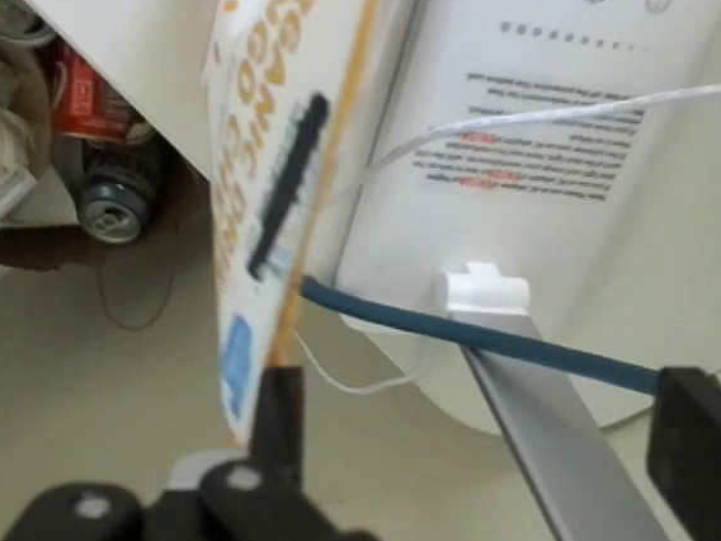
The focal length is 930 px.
depth check: the spot at (575, 528) beyond the spot at (550, 384)? True or false?
false
Say the depth of the spot at (714, 520). Report lengths in inches. Leave out the unit.
5.7
Find the real distance, not the image one, between the spot at (306, 278) and the spot at (550, 384). Report lengths in inches. Leave out the unit.
4.5
Does the gap between the lens and the spot at (75, 297) exceed 70 in? True or false?
false
Determine the distance from the spot at (575, 528) to the spot at (75, 297). Report lengths in inches. Leave out the unit.
27.7
What's the distance to the spot at (632, 41) from the camera position in inches? Leave out the unit.
13.5
What's the straight distance from the spot at (714, 520) over to the spot at (632, 41) in inches? Leave out the unit.
9.2
Give me the range from the camera to the spot at (109, 57). Report lengths in inches. Leave out the unit.
12.8
